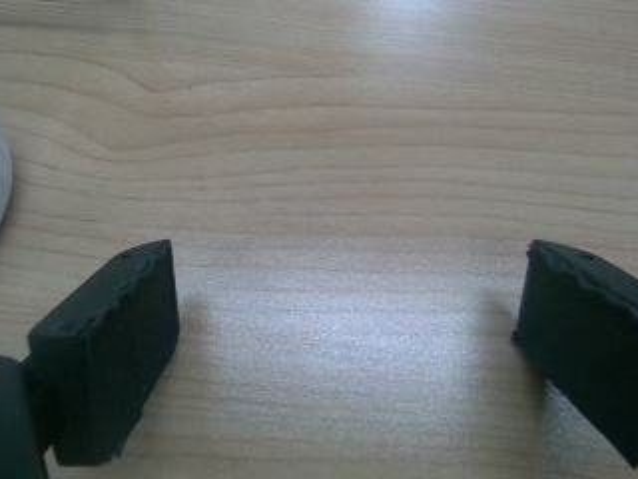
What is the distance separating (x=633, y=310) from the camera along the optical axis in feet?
0.208

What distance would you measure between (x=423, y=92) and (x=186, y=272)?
94 millimetres

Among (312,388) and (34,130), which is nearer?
(312,388)

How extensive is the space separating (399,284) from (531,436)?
4.4cm

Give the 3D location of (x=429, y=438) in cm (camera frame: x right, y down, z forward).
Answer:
(2.4, 4.3, 9.5)

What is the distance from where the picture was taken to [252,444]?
0.093 meters

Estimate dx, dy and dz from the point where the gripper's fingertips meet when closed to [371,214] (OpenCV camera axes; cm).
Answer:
(0.8, -1.3, 0.8)

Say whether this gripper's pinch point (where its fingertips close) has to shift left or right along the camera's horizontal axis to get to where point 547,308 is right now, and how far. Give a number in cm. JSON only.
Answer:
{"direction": "right", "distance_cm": 3.6}

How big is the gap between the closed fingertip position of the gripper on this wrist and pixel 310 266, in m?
0.009

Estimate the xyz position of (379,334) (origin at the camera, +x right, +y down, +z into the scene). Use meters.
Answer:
(0.015, 0.023, 0.105)

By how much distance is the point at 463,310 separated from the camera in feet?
0.355

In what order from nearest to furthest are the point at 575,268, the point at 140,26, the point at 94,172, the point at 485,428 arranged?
the point at 575,268 < the point at 485,428 < the point at 94,172 < the point at 140,26

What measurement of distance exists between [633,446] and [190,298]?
0.299 ft

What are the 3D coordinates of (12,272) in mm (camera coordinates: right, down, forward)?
(-79, 9, 110)

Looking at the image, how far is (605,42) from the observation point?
0.156 metres

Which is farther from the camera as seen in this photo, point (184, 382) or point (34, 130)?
point (34, 130)

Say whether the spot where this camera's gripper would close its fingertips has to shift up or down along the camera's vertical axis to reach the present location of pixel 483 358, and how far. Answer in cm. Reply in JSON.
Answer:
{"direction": "down", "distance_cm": 2.2}

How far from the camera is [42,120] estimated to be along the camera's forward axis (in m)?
0.135

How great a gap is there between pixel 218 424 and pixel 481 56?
0.467 feet

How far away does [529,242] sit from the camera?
11.8 centimetres

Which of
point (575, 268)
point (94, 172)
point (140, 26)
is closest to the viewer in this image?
point (575, 268)

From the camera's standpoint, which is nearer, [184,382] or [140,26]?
[184,382]

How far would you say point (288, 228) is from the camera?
0.118m

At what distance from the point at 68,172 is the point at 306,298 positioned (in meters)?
0.080

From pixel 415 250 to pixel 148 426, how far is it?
77mm

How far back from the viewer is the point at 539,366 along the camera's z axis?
0.307 ft

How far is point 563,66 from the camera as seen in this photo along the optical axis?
0.492ft
